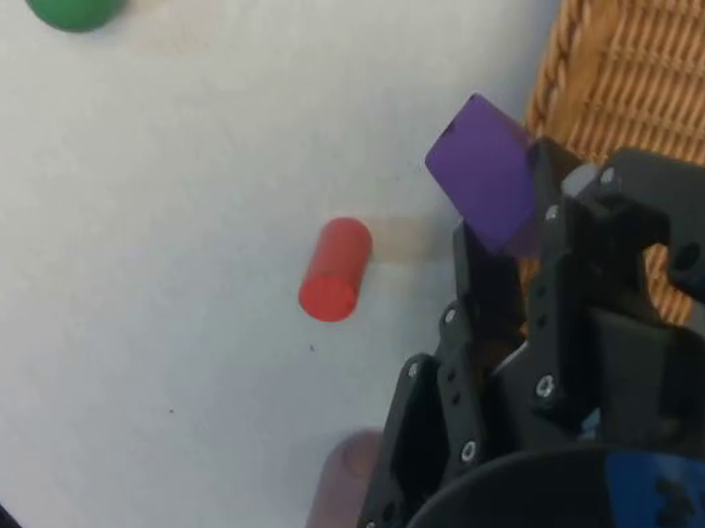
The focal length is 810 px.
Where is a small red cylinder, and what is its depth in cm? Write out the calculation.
Pixel: (329, 294)
Edge pixels: (311, 260), (362, 277)
Size in the image = sqrt((362 - 311)^2 + (277 - 260)^2) = 54 px
True size ≈ 2.7 cm
Distance from the camera = focal length * true size / size in the image = 810 * 2.7 / 54 = 40.5 cm
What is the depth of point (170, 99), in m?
0.41
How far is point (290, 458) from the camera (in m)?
0.55
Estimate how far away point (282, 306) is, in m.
0.48
